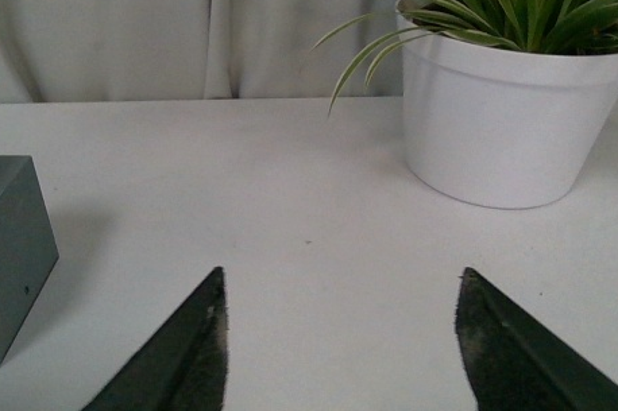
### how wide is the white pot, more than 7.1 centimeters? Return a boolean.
True

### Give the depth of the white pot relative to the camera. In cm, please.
36.6 centimeters.

